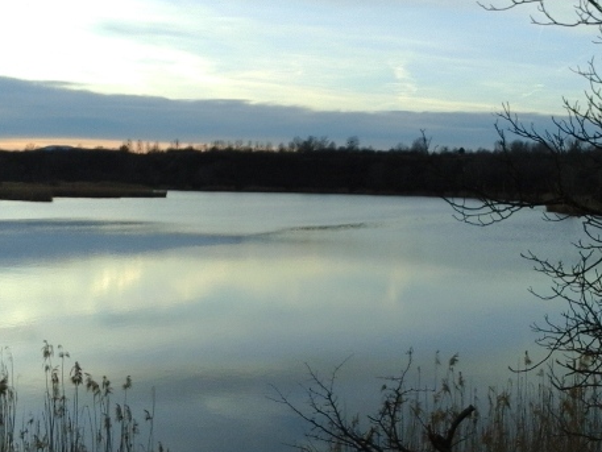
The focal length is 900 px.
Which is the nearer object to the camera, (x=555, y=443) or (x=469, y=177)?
(x=469, y=177)

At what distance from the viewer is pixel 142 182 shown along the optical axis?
56.6 m

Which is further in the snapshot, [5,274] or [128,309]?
[5,274]

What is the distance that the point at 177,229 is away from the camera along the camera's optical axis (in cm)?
2247

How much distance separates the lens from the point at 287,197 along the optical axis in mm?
46405

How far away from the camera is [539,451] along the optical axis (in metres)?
4.96

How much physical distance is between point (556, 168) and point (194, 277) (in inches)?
449

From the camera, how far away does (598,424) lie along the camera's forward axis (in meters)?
5.44

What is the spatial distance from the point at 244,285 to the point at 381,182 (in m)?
33.2

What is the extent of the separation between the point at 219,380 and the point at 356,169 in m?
42.9

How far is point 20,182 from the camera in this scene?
164 feet

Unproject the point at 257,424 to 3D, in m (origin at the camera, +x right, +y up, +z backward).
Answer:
(-0.31, -1.43, -6.44)

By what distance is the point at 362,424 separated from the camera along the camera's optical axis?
19.5 ft

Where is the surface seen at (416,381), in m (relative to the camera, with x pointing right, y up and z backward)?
(0.93, -1.25, -7.17)

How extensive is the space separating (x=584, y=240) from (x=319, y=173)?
35.7m

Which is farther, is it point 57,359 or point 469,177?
point 57,359

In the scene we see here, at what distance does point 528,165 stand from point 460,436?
2883mm

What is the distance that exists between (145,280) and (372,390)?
7.08m

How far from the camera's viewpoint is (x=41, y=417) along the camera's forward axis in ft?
19.9

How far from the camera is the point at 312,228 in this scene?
923 inches

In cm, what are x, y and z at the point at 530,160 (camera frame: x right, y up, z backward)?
(77, 22, -302)

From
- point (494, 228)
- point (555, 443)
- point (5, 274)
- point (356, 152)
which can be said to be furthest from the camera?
point (356, 152)

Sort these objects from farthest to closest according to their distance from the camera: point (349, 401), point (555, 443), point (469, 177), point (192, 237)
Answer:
point (192, 237) > point (349, 401) > point (555, 443) > point (469, 177)
